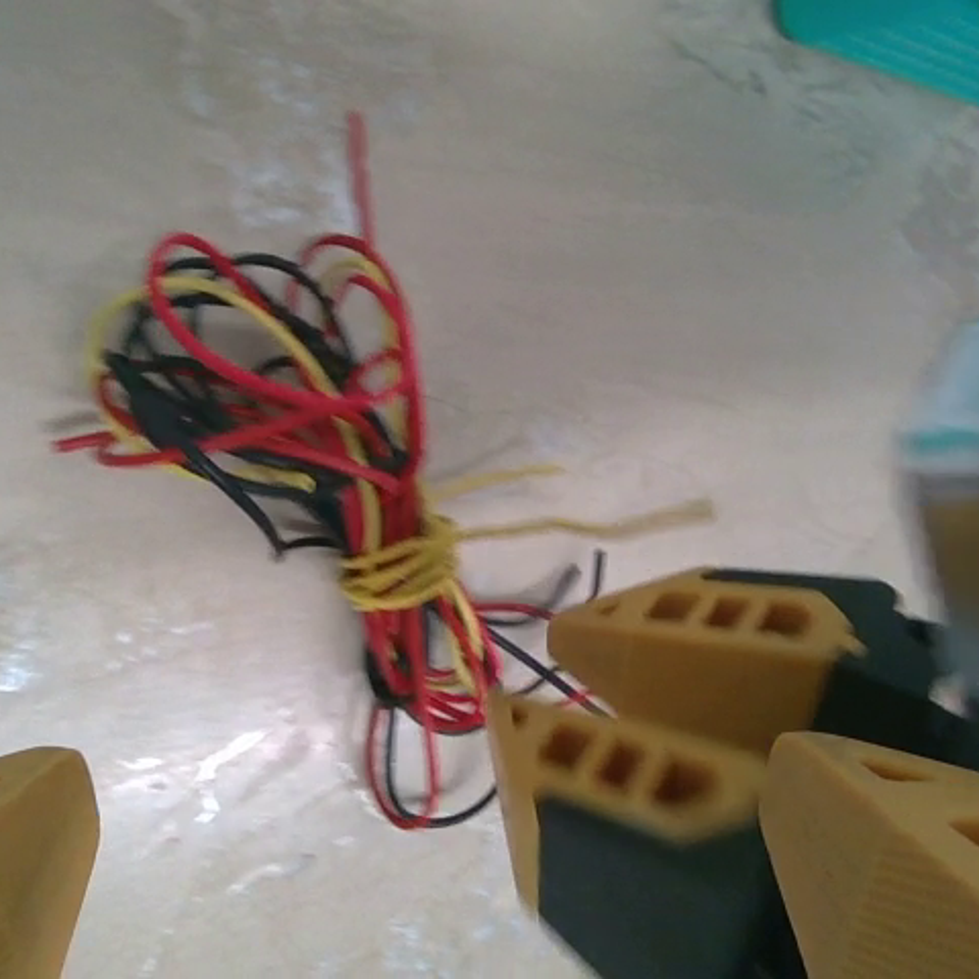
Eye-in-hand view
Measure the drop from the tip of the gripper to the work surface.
0.150m
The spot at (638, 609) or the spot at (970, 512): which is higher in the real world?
the spot at (970, 512)
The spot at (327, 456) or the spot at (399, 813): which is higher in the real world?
the spot at (327, 456)
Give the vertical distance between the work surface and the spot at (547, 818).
0.130m
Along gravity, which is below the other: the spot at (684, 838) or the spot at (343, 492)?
the spot at (343, 492)
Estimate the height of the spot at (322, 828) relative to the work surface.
0.000m
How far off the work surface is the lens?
0.227m
